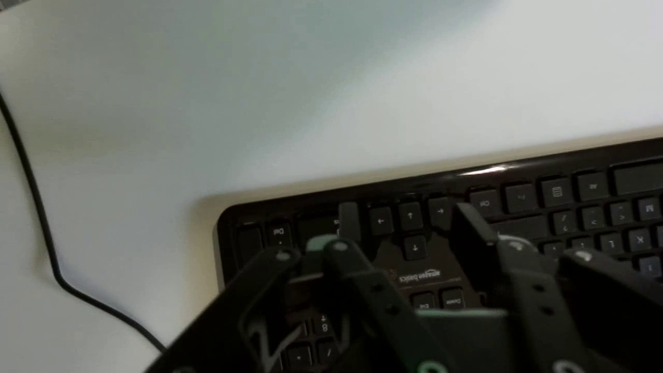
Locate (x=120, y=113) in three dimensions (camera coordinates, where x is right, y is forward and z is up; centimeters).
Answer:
(-13.7, 24.4, 4.8)

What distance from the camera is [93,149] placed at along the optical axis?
0.246 meters

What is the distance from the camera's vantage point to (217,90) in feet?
0.807

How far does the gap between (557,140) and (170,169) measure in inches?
10.20

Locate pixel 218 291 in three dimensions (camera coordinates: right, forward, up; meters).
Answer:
(-0.078, 0.258, -0.070)

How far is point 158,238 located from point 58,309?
0.274 ft

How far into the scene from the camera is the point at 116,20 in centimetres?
24.0

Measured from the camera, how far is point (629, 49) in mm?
253

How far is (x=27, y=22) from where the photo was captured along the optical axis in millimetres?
238

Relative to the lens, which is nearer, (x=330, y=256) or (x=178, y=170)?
(x=330, y=256)

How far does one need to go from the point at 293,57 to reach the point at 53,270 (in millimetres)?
209

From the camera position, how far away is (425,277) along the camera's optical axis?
24.3cm

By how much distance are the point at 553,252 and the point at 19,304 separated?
13.93 inches

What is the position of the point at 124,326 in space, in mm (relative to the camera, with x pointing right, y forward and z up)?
(-142, 258, -94)

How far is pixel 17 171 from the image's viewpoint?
0.245 meters

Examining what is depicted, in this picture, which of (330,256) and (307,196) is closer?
(330,256)

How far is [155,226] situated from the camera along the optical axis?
25.2 centimetres

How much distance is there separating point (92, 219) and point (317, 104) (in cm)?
16.6

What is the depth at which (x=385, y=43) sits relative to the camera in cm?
24.7

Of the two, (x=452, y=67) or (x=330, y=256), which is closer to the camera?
(x=330, y=256)

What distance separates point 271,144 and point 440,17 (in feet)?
0.451
